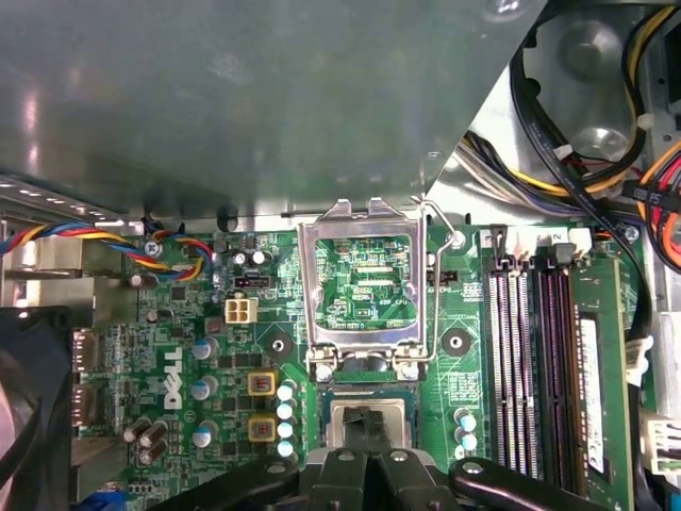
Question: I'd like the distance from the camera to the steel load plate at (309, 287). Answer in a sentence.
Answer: In camera coordinates, the steel load plate at (309, 287) has a depth of 17.0 cm.

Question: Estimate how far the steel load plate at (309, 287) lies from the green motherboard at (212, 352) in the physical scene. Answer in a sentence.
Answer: The straight-line distance between the green motherboard at (212, 352) and the steel load plate at (309, 287) is 5.2 cm.

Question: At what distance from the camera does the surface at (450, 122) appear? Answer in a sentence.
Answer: In this image, the depth of the surface at (450, 122) is roughly 9.4 cm.

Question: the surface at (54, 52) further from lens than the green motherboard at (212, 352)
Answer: No

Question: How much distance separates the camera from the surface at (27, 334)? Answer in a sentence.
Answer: The distance from the camera to the surface at (27, 334) is 12.0 cm.

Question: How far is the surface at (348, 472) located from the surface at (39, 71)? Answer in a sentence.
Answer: Between the surface at (348, 472) and the surface at (39, 71), the distance is 10.2 cm.

